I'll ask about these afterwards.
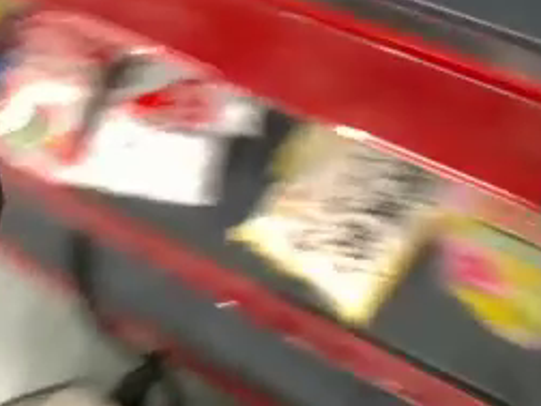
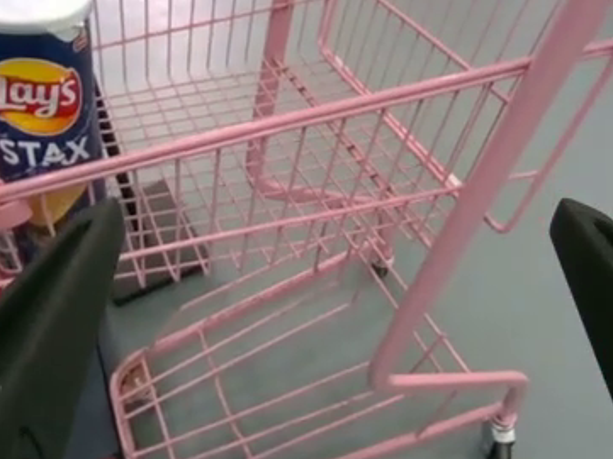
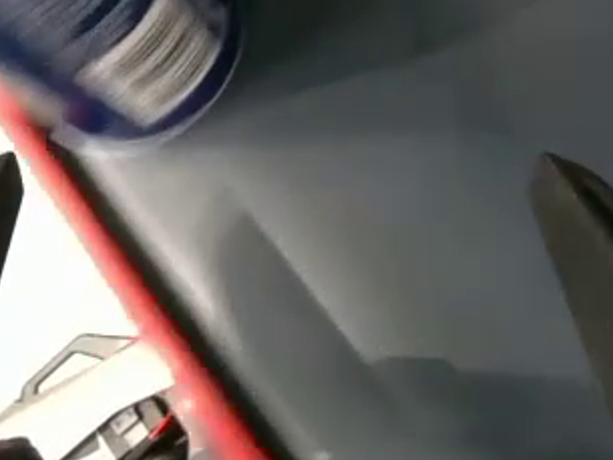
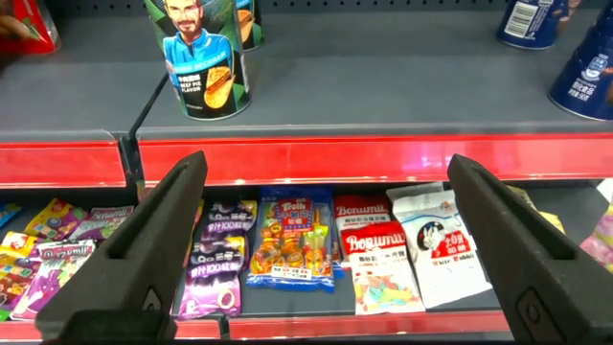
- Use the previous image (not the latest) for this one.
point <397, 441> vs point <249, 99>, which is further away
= point <249, 99>
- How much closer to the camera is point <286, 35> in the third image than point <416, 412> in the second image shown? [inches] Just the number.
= 31.0
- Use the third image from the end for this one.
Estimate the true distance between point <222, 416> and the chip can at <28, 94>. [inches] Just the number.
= 29.4
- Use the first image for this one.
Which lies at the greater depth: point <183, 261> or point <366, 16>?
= point <183, 261>
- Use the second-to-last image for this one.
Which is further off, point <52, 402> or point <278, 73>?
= point <52, 402>
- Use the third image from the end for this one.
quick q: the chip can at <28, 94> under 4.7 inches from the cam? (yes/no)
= no
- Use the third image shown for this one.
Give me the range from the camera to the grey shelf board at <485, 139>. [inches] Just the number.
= 6.1
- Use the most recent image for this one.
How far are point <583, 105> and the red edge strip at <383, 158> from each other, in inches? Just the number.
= 7.3
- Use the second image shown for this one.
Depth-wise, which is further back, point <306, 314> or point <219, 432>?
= point <306, 314>
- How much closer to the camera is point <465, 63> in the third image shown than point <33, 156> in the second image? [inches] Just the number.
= 6.3
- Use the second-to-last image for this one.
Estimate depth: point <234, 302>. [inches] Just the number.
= 6.3
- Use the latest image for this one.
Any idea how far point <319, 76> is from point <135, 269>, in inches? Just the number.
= 11.5
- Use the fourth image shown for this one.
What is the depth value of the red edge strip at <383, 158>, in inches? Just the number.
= 10.4
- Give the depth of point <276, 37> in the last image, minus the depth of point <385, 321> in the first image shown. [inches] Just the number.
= -6.9
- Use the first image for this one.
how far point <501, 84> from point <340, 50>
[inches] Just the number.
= 1.8
